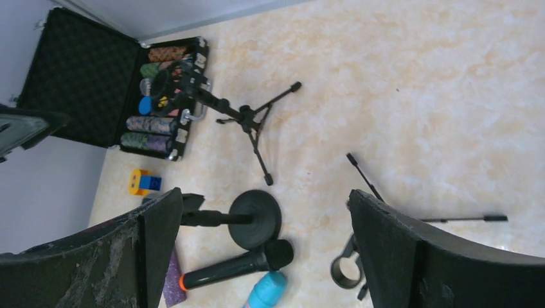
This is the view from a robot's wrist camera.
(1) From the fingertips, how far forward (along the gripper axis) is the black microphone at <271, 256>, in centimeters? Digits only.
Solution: 8.0
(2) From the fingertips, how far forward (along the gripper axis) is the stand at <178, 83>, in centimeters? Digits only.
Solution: 26.7
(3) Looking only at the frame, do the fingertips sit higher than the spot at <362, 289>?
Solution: yes
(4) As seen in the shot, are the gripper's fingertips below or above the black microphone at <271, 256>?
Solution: above
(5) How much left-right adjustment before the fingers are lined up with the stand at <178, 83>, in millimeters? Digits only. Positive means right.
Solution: -134
